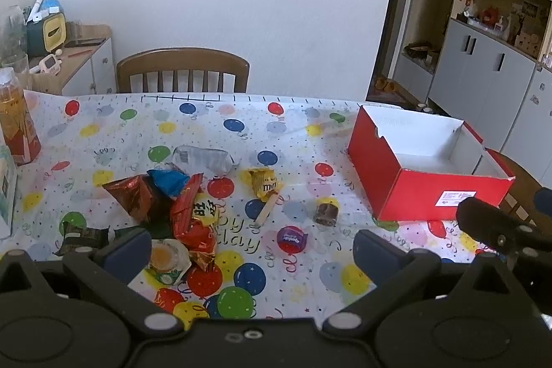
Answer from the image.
### Scanning the photo from top to bottom, which of the brown packet at pixel column 131, row 196 or the round jelly cup would you reach first?
the brown packet

### Which appears later when sweeping across the photo from right to left, the red crinkly packet at pixel column 193, row 221 or the purple round sweet?
the red crinkly packet

### Scanning sideways across the image, starting from which edge, left or right, would the round jelly cup turn up later?
right

### To push the brown packet at pixel column 131, row 196 off the farther of the photo's left and right edges, which side of it do I poke, left or right?
left

### To swap the places of the purple round sweet and the silver pouch, which way in the image must the purple round sweet move, left or right?
left

